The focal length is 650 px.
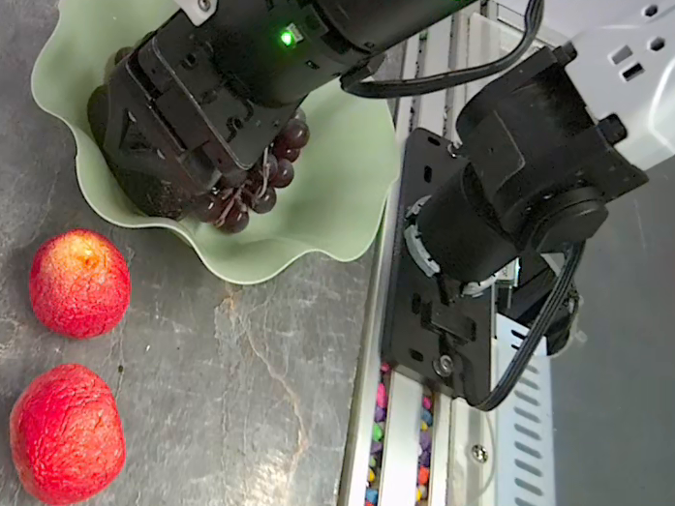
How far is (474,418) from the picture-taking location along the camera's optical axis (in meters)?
0.445

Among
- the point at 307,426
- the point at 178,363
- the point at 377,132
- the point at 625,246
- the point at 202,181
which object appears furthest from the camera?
the point at 625,246

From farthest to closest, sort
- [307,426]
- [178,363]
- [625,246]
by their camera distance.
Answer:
[625,246] > [307,426] > [178,363]

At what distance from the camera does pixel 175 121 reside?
0.272 m

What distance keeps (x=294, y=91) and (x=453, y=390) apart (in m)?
0.230

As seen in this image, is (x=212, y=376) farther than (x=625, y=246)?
No

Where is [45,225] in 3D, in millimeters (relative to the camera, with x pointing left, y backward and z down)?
(167, -350, -14)

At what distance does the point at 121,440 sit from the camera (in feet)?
0.913

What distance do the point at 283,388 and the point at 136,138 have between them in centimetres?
16.0

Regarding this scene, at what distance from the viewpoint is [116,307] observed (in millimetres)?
317

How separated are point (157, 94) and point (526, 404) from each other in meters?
0.314

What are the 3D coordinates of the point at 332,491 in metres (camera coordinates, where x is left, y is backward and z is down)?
(0.007, -0.370, 0.118)

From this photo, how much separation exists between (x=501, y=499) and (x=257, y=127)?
0.861ft

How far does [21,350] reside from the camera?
1.030ft

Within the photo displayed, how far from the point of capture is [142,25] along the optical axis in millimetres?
410

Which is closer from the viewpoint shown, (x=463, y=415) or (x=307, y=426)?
(x=307, y=426)

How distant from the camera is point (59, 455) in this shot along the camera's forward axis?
25.7 cm

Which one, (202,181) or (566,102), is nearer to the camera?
(202,181)

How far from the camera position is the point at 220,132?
10.56 inches

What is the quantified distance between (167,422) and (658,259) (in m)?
0.433

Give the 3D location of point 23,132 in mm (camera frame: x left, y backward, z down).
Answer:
(193, -371, -70)

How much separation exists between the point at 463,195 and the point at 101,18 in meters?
0.246

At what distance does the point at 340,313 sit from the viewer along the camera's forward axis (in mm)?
428
